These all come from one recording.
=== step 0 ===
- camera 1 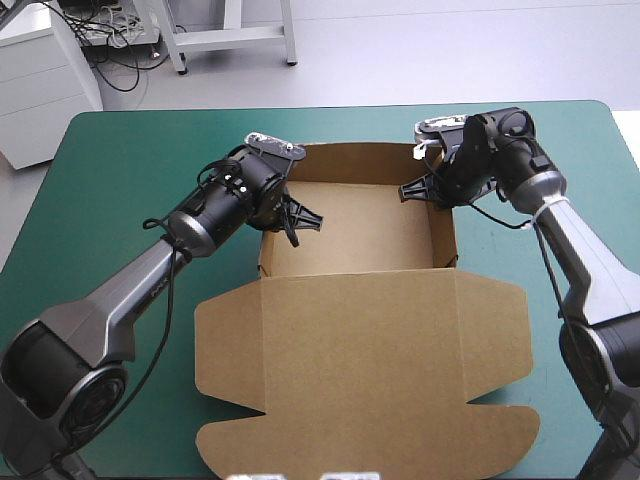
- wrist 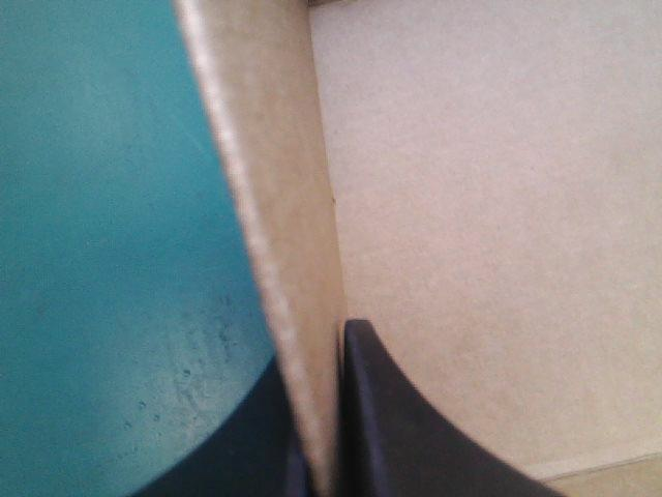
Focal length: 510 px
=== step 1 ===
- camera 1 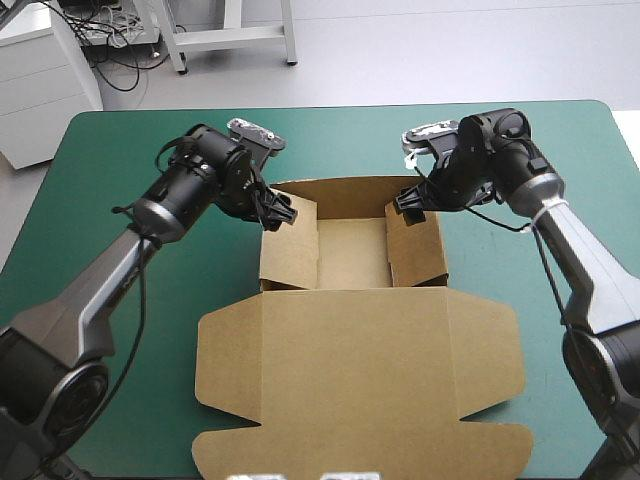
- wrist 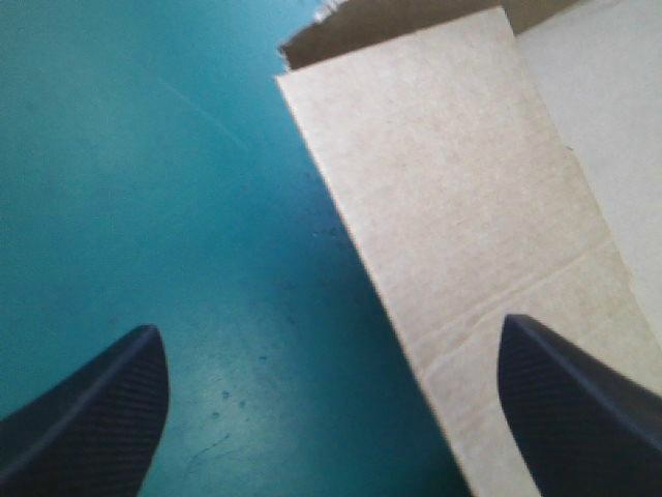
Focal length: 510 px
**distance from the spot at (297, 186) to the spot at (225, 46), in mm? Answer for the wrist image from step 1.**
roughly 85 mm

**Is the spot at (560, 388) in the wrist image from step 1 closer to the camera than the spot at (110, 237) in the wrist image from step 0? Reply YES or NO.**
YES

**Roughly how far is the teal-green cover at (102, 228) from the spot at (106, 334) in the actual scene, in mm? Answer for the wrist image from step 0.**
roughly 59 mm

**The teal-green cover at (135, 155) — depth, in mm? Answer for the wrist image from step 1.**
roughly 293 mm

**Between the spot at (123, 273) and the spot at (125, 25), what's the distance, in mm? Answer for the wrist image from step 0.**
roughly 142 mm

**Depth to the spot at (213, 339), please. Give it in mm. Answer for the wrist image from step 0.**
roughly 272 mm

